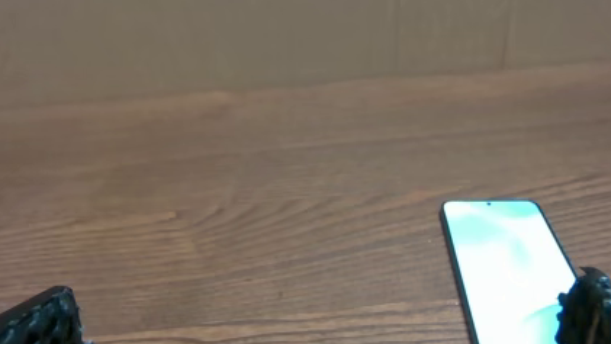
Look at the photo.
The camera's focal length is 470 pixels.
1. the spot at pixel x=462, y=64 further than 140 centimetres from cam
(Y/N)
N.
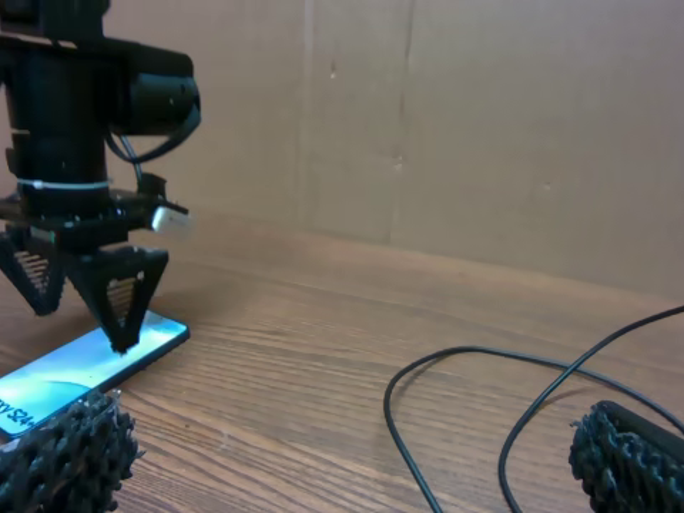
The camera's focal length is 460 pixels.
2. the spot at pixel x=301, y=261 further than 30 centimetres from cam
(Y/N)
Y.
